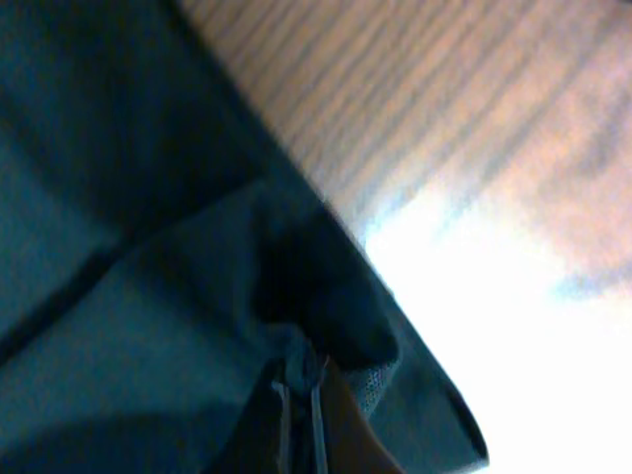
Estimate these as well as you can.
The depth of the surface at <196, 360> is 14.0 centimeters.
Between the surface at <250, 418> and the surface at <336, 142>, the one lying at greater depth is the surface at <336, 142>.
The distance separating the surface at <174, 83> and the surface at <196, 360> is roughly 8.6 centimeters.
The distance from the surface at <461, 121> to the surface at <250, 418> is 9.7 centimeters.
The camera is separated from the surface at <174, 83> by 11.5 centimeters.
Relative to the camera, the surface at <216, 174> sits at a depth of 12.4 centimeters.
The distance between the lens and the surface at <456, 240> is 13.3 centimeters.
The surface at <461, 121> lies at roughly 12.1 centimeters from the camera.
